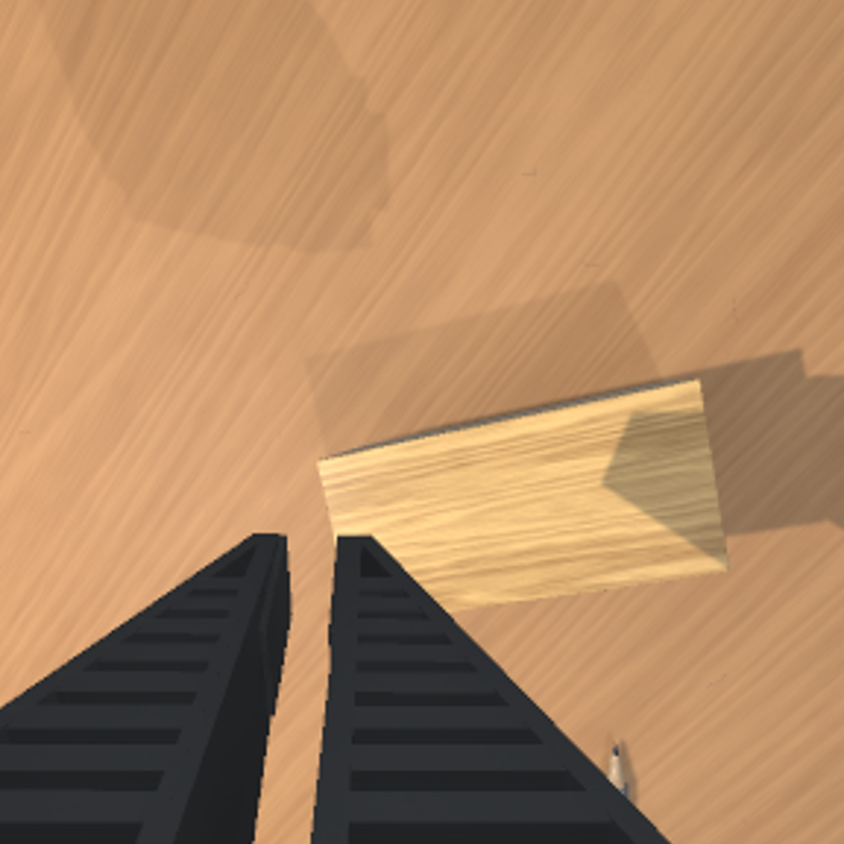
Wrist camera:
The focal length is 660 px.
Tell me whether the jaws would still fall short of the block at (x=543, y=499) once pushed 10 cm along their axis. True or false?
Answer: false
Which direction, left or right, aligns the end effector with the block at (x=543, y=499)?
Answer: right
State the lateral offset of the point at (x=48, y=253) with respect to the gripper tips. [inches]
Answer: left by 4.6 in
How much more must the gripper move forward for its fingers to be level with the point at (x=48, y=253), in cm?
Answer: 18.2 cm
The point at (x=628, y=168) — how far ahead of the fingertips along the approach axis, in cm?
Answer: 14.2 cm
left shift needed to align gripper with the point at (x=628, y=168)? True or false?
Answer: false
